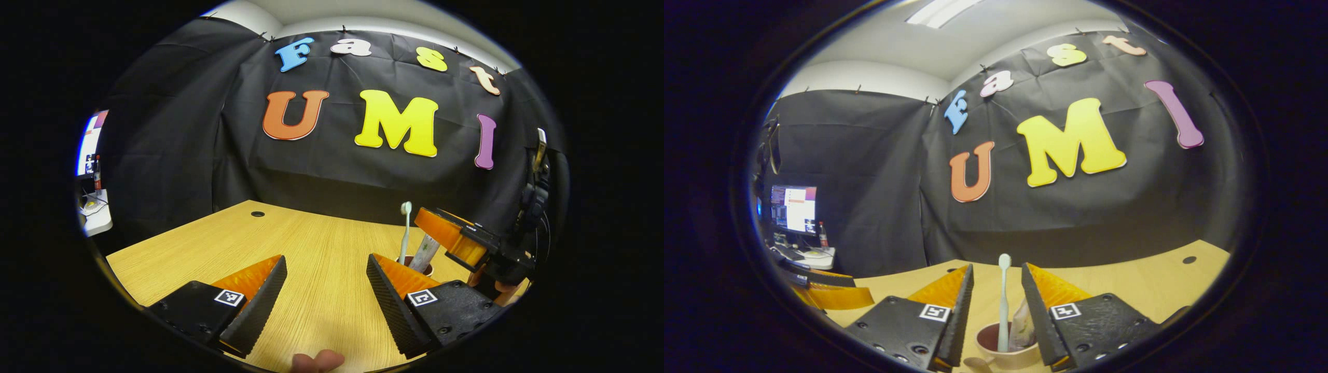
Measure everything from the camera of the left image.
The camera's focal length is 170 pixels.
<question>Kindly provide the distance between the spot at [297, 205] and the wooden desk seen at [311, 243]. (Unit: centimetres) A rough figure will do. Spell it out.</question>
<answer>Thirty-two centimetres.</answer>
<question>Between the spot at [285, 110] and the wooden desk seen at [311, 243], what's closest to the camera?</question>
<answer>The wooden desk seen at [311, 243].</answer>
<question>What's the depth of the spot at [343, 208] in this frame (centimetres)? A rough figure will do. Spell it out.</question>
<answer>Sixty-seven centimetres.</answer>
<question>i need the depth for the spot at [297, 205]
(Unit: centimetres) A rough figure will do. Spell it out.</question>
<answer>Seventy centimetres.</answer>
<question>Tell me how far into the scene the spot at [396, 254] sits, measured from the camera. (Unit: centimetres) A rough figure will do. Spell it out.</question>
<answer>Forty centimetres.</answer>
